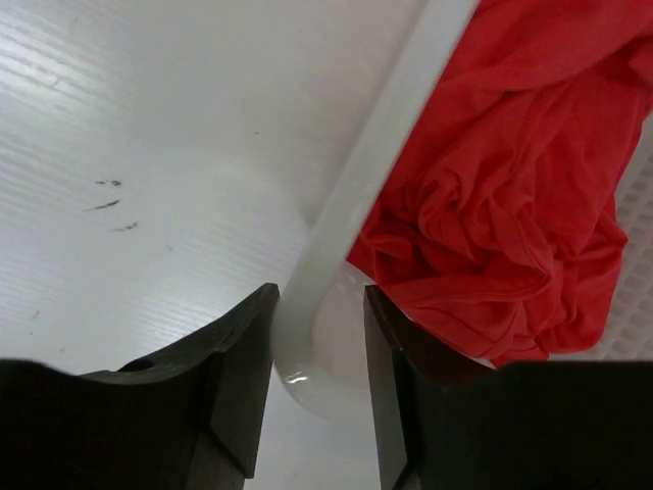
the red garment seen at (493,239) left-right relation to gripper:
right
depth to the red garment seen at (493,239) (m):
0.172
